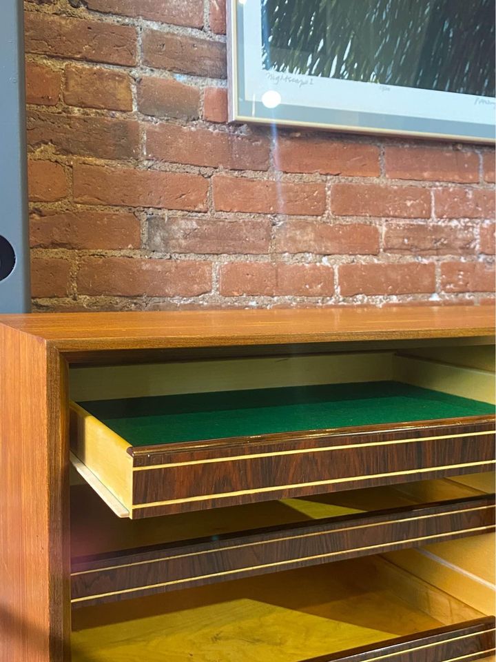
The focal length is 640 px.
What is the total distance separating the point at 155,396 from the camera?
3.35 feet

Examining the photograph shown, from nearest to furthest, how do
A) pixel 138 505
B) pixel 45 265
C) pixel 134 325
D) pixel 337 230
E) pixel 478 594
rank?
pixel 138 505
pixel 134 325
pixel 478 594
pixel 45 265
pixel 337 230

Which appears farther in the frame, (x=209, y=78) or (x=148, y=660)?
(x=209, y=78)

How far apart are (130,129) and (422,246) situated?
66 centimetres

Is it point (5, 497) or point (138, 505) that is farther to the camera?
point (5, 497)

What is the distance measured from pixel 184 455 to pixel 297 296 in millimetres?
712

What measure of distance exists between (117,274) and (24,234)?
27 cm

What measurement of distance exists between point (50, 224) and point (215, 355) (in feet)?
1.19

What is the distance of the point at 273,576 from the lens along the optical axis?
3.32 feet

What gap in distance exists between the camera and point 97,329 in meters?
0.66

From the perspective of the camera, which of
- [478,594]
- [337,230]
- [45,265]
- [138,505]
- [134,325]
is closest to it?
[138,505]

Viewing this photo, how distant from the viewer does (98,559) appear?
0.66 metres

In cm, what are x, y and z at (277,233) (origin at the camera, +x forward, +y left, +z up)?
(125, -6, 19)

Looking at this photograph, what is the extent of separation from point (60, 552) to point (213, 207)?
742 mm

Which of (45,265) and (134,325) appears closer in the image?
(134,325)

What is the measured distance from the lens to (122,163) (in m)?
1.13

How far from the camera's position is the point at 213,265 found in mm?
1209

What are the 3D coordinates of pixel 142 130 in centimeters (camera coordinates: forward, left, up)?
(114, 19, 36)

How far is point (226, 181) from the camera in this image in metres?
1.21

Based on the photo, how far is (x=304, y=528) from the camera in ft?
2.41

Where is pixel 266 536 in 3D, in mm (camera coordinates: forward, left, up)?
(716, -21, -232)

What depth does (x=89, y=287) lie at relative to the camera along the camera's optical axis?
44.2 inches

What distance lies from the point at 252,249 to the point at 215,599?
63 cm
